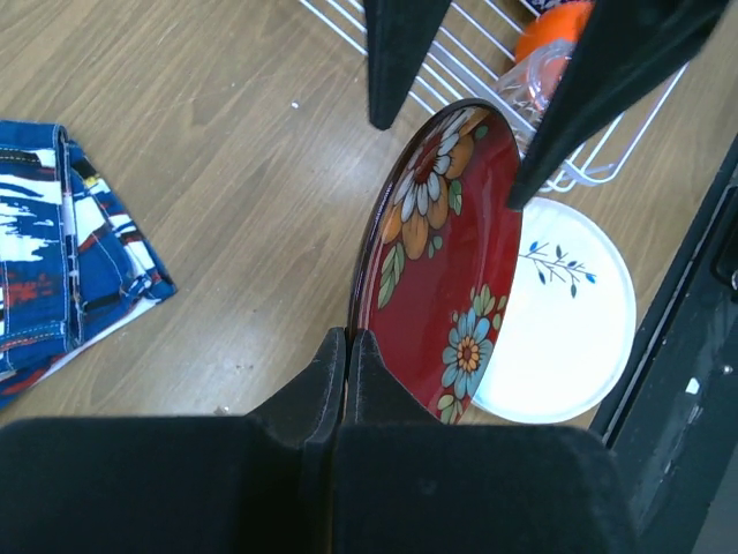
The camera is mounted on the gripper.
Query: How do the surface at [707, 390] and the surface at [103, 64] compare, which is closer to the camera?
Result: The surface at [103, 64] is nearer.
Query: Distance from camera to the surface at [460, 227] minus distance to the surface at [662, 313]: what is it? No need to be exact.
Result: Something like -261 millimeters.
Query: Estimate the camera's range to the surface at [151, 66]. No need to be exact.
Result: The camera is 394 millimeters from the surface at [151, 66].
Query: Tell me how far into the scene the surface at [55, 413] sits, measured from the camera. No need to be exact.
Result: 352 millimeters or so.
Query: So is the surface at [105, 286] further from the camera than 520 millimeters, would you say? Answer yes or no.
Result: No
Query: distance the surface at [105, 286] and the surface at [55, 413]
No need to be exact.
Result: My estimate is 106 millimeters.
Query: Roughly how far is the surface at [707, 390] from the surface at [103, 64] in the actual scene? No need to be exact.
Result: It comes to 663 millimeters.
